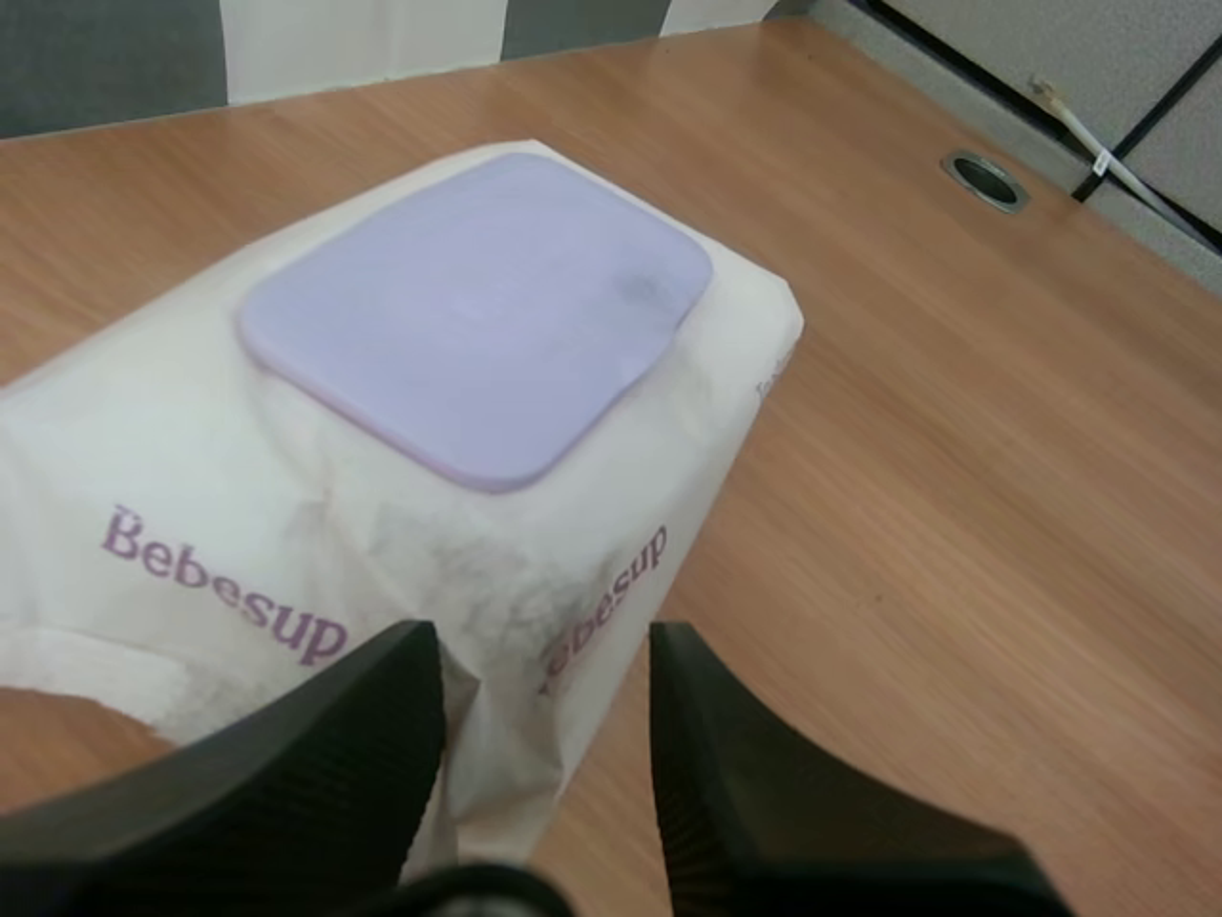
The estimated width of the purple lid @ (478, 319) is 0.07 m.
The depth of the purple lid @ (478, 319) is 0.15 m.
